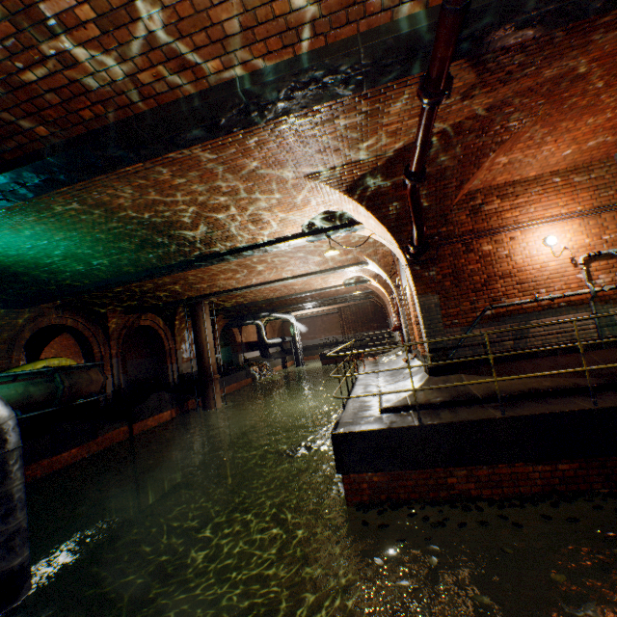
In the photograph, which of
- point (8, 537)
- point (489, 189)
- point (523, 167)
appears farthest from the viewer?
point (489, 189)

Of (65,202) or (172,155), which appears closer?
(172,155)

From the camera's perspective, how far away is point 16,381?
7750mm

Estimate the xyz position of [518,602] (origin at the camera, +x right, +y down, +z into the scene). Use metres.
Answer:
(3.15, 4.42, 4.64)

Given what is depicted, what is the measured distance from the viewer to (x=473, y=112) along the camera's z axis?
16.0 feet

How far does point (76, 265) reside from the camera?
8.47 metres

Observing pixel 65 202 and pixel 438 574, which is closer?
pixel 438 574

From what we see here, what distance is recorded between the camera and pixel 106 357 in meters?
15.0

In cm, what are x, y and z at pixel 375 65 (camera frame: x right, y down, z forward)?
(68, -247, 313)

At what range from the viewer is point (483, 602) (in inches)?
122

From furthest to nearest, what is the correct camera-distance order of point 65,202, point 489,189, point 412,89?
point 489,189, point 65,202, point 412,89

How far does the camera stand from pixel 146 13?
8.57 feet

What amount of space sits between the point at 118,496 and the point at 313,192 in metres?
13.6

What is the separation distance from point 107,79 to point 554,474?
7596 mm

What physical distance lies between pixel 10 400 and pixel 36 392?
1.88 feet

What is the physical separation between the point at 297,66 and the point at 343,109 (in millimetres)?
1192

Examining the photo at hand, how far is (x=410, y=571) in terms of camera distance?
197 inches

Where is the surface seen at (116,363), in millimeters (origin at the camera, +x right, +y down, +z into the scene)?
(-9576, 2760, 15359)

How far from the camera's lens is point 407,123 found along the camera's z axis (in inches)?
192

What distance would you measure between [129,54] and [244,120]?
1.18 m

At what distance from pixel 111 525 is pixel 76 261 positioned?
33.2ft

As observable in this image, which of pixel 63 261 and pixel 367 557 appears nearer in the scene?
pixel 367 557

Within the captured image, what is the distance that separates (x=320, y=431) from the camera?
22641 millimetres
